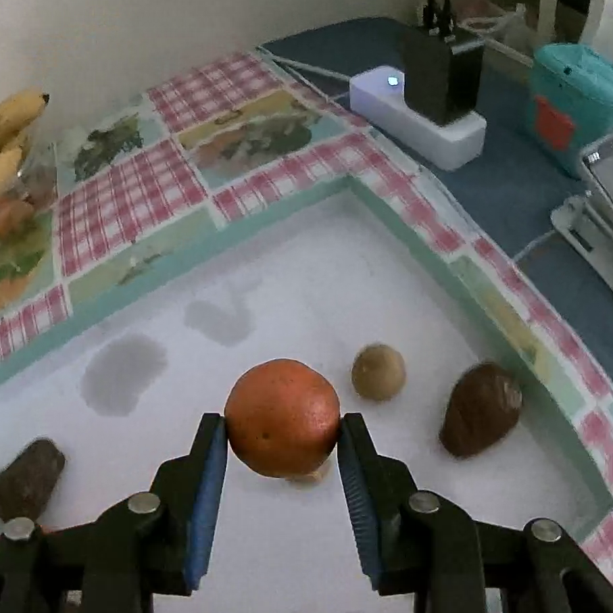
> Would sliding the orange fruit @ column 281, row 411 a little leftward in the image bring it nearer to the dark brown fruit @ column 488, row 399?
no
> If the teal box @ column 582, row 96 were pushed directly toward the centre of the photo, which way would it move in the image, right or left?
left
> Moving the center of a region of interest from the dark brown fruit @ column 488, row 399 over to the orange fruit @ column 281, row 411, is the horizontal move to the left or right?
left
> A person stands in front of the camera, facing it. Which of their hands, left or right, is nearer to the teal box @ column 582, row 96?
left
